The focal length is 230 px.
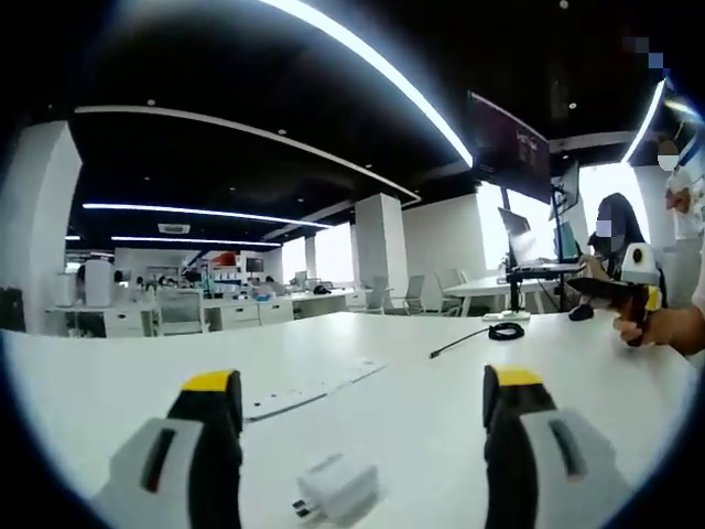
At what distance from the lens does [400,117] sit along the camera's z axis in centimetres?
254.9

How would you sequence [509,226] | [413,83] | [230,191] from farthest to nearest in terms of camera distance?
[230,191]
[413,83]
[509,226]

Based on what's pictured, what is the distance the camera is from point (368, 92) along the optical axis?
6.833ft

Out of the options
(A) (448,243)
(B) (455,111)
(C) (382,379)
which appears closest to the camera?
(C) (382,379)

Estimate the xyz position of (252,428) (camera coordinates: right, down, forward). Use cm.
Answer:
(-11.9, 18.7, 19.5)

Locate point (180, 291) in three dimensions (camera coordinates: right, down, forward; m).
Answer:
(-1.482, 0.235, 1.524)

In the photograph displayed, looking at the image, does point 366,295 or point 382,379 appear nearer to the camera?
point 382,379

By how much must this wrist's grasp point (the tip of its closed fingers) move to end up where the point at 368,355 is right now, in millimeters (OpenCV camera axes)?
(27, 144, 340)

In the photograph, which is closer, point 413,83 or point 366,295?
point 413,83

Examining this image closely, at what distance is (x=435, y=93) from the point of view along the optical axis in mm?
2053

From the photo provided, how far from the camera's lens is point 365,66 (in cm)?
170.5

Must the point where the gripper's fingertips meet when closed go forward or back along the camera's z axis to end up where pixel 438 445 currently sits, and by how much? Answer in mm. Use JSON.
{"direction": "forward", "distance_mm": 34}

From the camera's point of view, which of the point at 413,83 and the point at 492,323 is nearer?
the point at 492,323

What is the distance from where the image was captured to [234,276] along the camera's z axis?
5372 mm

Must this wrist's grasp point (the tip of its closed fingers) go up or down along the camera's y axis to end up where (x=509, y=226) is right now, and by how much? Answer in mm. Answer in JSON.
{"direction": "up", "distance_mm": 188}

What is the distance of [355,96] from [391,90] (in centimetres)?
42.0

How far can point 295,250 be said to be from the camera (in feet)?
20.61

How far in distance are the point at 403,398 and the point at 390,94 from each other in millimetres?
2832

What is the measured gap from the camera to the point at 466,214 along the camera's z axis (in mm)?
4530

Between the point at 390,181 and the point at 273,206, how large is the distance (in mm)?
2605

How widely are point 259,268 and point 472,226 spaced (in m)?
4.93

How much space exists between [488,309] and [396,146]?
103.47 inches

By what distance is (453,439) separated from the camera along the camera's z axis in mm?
162

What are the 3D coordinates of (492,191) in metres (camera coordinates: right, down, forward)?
(2.854, -1.515, 4.105)

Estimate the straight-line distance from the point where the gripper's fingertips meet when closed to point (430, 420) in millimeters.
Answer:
171

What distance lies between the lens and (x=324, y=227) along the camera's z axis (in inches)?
247.76

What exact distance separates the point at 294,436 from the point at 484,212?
5067 mm
